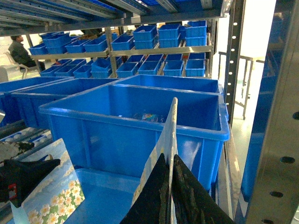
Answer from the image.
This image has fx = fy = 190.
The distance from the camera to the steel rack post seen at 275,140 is 19 cm.
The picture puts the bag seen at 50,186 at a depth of 35 cm.
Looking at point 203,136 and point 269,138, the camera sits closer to point 269,138.
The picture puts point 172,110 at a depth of 13 cm.
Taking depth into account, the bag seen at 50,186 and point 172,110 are 34 cm apart.
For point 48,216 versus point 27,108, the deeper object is point 27,108.
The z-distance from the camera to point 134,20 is 90 cm.
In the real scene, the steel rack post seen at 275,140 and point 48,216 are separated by 39 cm, point to point.
